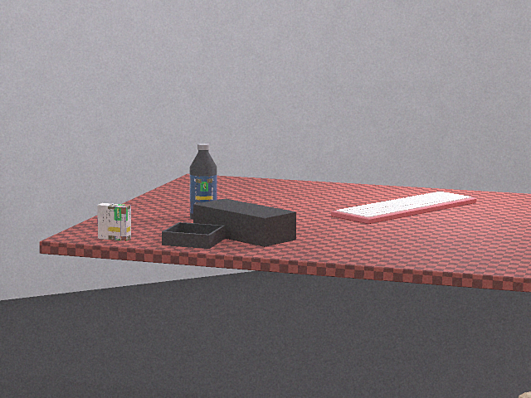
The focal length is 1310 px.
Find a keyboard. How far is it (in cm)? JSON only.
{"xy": [402, 207], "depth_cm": 339.8}
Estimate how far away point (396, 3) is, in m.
6.08
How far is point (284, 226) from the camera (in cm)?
304.6
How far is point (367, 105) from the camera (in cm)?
609.5
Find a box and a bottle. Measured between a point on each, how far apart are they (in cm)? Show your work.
Box: pixel (114, 221), depth ≈ 305.3 cm
Bottle: pixel (202, 177), depth ≈ 327.7 cm
Difference in the image plane ≈ 22.3 cm
Depth difference = 327.7 − 305.3 = 22.4 cm
Straight-line distance = √(difference in the image plane² + depth difference²) = √(22.3² + 22.4²) = 31.6 cm
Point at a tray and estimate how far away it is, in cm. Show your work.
Pixel: (193, 235)
Edge pixels: (162, 233), (224, 237)
Size in pixels = √((224 − 162)² + (237 − 233)²) = 62 px
Actual size ≈ 15.1 cm
Depth = focal length × actual size / size in pixels = 1310 × 15.1 / 62 = 319.0 cm
